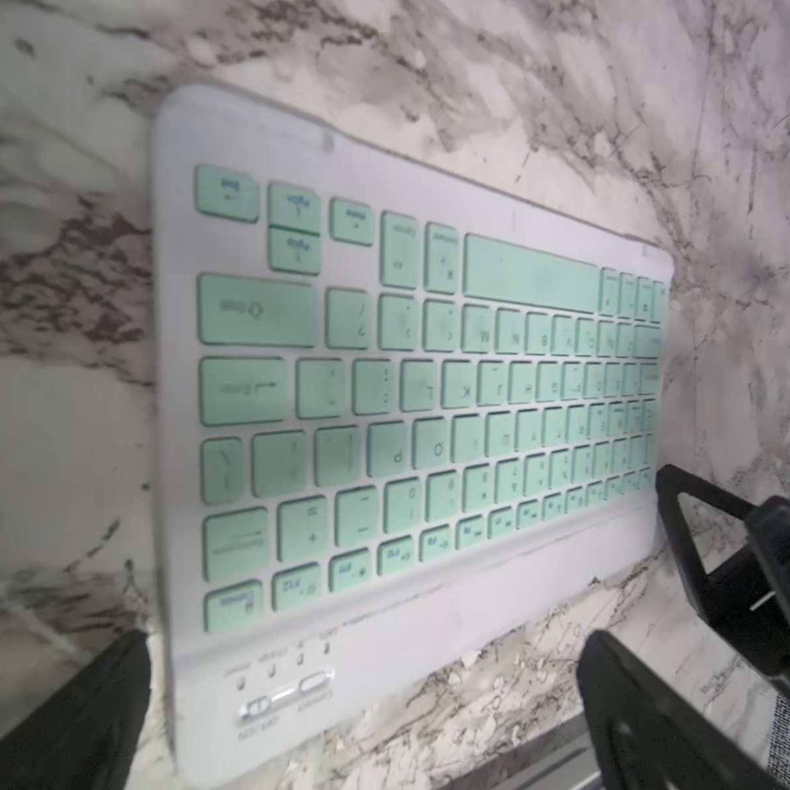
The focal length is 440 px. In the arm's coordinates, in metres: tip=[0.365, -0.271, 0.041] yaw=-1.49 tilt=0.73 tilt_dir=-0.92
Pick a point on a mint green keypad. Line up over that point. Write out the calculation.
Mint green keypad: at (399, 228)
Spot straight below the gripper: (294, 595)
Gap right in the picture ~ 0.035 m
Gap up in the picture ~ 0.095 m
Picture right, in the arm's axes = (cos(yaw), sin(yaw)) = (cos(-1.49), sin(-1.49)) = (0.081, -0.997)
Picture up, in the arm's axes = (-sin(yaw), cos(yaw)) = (0.997, 0.081)
Move = gap right * picture right + gap up * picture up = 0.035 * (0.081, -0.997) + 0.095 * (0.997, 0.081) = (0.098, -0.027) m
Goal = tip + move = (0.365, -0.271) + (0.098, -0.027) = (0.463, -0.298) m
Length of the move = sqrt(0.098**2 + (-0.027)**2) = 0.102 m
Lined up before the move (within 0.02 m)? 0.102 >= 0.02, so no
